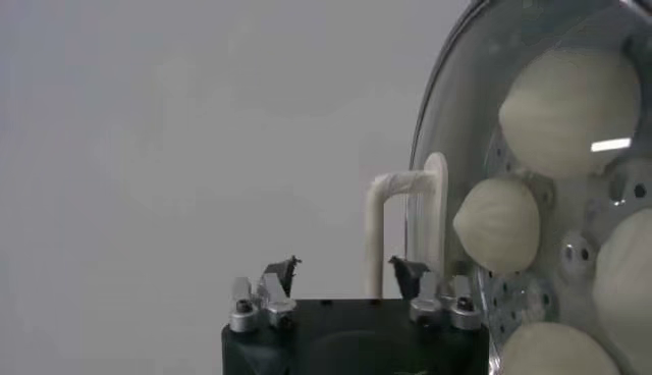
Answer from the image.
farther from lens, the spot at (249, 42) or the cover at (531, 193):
spot at (249, 42)
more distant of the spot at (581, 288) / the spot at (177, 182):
spot at (177, 182)
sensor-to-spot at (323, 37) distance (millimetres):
538
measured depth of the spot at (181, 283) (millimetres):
496
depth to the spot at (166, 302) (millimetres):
493
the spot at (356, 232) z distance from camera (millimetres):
521
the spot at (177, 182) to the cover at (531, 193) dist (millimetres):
458
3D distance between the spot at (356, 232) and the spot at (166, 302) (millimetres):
301
